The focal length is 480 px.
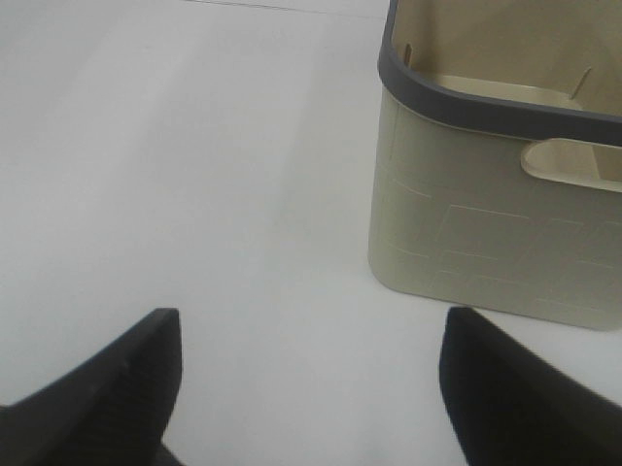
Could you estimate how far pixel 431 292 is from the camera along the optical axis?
0.39 m

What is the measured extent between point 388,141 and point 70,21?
0.54 m

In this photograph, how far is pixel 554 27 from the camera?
1.750 ft

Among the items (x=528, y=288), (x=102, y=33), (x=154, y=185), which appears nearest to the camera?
(x=528, y=288)

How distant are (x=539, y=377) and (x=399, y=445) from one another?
27.9cm

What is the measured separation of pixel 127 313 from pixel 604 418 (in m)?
0.37

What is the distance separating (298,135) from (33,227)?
26.4 centimetres

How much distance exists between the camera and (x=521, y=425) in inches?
3.24

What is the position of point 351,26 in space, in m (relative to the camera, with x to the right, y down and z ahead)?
(0.054, -0.254, 0.654)

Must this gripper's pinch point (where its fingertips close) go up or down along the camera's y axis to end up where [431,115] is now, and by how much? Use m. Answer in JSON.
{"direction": "up", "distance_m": 0.082}

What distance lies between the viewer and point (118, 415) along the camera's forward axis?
0.08m

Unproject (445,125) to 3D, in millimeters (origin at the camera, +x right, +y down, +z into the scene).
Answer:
(68, -46, 245)

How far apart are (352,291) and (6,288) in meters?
0.28

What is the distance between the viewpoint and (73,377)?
84mm

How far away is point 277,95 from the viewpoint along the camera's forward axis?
55.9cm

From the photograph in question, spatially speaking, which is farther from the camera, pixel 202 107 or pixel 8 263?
pixel 202 107

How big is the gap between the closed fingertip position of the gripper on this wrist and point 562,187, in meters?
0.20

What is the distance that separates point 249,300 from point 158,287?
7.5 centimetres

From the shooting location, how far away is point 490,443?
9.5 centimetres

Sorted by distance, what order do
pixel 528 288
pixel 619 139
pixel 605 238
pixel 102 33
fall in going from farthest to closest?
pixel 102 33 > pixel 528 288 > pixel 605 238 > pixel 619 139

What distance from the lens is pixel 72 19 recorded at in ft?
2.09

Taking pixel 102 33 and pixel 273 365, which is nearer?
pixel 273 365

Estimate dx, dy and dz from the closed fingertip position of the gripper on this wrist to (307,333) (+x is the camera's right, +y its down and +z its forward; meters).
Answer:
(-0.003, 0.060, 0.259)

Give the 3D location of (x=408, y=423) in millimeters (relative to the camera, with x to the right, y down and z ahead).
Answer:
(68, 145, 341)

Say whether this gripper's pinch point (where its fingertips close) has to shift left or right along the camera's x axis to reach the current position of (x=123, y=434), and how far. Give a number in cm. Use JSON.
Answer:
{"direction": "left", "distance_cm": 3.3}

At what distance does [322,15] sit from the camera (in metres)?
0.67
